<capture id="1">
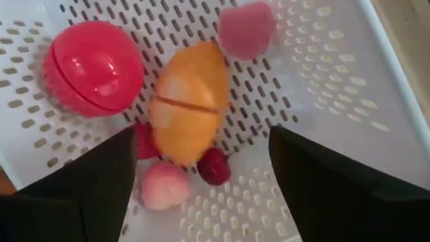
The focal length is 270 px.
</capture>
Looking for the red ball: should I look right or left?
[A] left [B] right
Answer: A
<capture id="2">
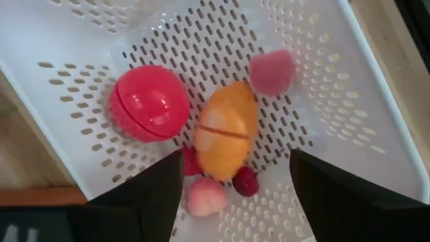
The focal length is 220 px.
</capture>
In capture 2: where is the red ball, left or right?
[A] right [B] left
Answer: B
